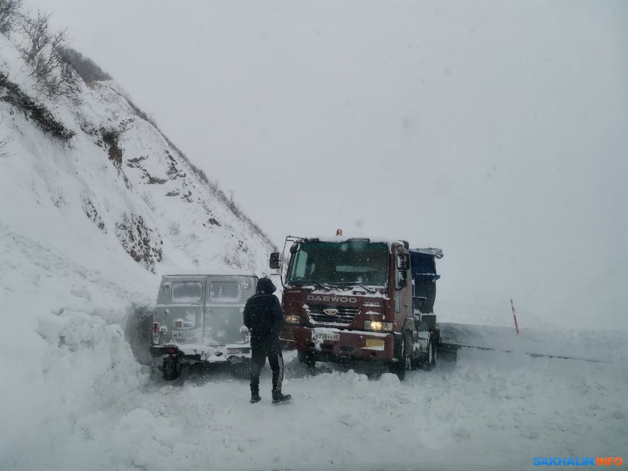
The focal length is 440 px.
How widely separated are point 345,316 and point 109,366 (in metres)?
4.08

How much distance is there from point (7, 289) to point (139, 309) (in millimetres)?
4342

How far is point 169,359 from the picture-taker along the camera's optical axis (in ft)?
27.8

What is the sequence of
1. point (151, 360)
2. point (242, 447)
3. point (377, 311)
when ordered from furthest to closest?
point (151, 360), point (377, 311), point (242, 447)

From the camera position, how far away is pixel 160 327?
28.4ft

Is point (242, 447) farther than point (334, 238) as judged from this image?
No

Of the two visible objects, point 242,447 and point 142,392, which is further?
point 142,392

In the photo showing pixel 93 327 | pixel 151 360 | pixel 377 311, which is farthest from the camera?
pixel 151 360

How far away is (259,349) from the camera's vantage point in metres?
6.93

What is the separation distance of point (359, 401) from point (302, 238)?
3.55 metres

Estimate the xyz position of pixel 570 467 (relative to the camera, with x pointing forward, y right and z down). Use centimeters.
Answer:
(448, 259, 234)

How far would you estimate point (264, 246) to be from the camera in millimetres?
37938

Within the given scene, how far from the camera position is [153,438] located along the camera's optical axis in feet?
16.6

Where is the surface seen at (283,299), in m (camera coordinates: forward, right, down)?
(8.98, -0.62, 1.29)

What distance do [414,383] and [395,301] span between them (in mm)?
1642

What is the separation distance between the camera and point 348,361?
28.1ft

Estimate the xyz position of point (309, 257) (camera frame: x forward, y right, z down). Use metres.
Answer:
(9.17, -0.09, 0.45)

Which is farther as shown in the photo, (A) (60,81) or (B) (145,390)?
(A) (60,81)

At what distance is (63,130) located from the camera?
13.5 meters

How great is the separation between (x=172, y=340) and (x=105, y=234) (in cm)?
670

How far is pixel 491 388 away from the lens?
7949mm

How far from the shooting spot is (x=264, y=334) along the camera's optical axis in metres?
6.93

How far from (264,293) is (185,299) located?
2670 mm
